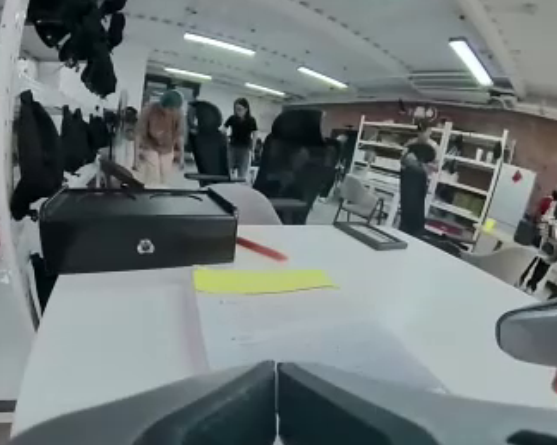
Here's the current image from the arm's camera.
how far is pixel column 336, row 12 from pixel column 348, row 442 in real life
Around 3.92 m.

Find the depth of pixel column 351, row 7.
2.59 m.

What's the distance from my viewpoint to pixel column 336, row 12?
Looks like 2.78 m.

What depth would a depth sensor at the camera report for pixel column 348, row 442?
It's roughly 0.06 m from the lens.

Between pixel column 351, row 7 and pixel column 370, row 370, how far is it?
They're about 3.72 m apart.

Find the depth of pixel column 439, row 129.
About 3.81 m from the camera.

